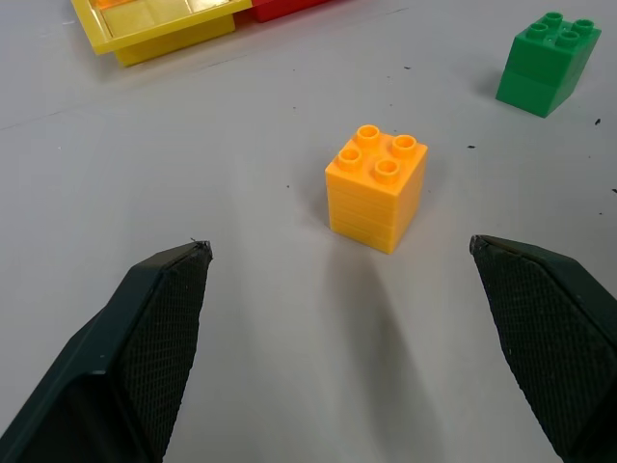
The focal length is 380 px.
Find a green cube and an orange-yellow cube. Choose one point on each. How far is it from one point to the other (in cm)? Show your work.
Green cube: pixel (551, 52), depth ~ 18.3 cm
Orange-yellow cube: pixel (376, 176), depth ~ 13.9 cm
Offset in the image plane ~ 11.6 cm
Depth offset = 18.3 - 13.9 = 4.4 cm
Total distance = sqrt(offset in the image plane**2 + depth offset**2) = sqrt(11.6**2 + 4.4**2) = 12.4 cm
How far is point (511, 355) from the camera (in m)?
0.08
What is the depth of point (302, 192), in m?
0.18
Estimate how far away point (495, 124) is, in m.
0.20
